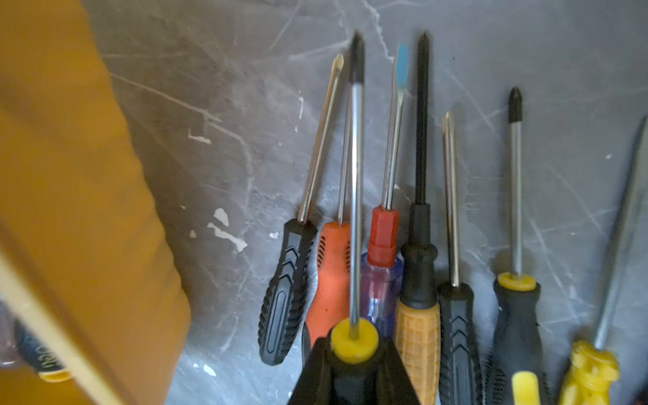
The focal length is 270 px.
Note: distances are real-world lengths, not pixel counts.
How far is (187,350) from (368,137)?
0.164m

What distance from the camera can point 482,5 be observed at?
3.98 inches

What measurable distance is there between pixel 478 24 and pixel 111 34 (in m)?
0.173

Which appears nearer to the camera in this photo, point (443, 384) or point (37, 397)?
point (443, 384)

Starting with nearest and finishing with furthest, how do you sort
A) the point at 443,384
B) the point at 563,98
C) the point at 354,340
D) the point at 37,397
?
1. the point at 354,340
2. the point at 563,98
3. the point at 443,384
4. the point at 37,397

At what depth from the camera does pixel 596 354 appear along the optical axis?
0.108 meters

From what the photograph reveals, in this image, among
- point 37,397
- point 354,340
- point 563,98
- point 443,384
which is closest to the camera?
point 354,340

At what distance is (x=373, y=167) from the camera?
125 millimetres

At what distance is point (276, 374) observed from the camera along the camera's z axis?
0.164 metres

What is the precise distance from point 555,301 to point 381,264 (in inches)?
3.30

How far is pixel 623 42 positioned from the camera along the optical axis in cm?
9.2

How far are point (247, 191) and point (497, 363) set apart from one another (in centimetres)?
14.0

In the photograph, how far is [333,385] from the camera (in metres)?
0.072

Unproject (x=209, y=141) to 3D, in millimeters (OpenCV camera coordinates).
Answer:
(-57, -29, 141)

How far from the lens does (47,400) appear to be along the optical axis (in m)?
0.149

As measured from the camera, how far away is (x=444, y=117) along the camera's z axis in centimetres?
11.3

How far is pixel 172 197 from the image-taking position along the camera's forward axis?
0.505 ft

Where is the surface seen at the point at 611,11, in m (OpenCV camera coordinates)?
(0.108, -0.067, 0.091)

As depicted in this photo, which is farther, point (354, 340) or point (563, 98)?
point (563, 98)

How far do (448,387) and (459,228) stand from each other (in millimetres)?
71

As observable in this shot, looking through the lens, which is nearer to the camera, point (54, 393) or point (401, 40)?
point (401, 40)

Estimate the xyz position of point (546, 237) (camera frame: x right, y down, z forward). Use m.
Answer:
(0.099, 0.015, 0.113)

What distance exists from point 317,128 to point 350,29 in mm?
42
